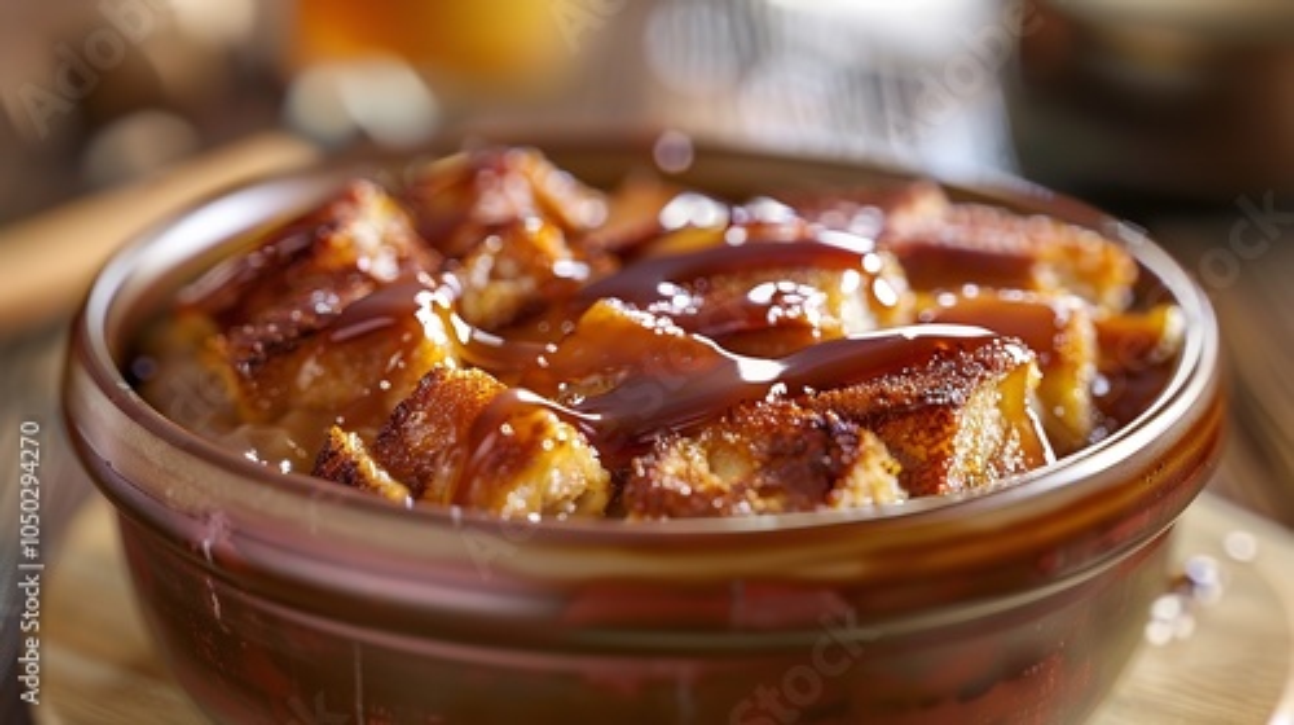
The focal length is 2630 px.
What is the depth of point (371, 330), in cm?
35.4
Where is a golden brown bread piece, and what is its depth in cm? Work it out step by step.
Location: (474, 451)
Opposite edges: (329, 436), (606, 472)
Span in the image = √((606 - 329)² + (472 - 436)²) = 279 px
True span ≈ 3.4 cm
Distance from the camera = focal length · true span / span in the image = 2630 · 3.4 / 279 = 32.1 cm
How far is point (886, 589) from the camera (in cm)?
30.1
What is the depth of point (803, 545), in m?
0.30
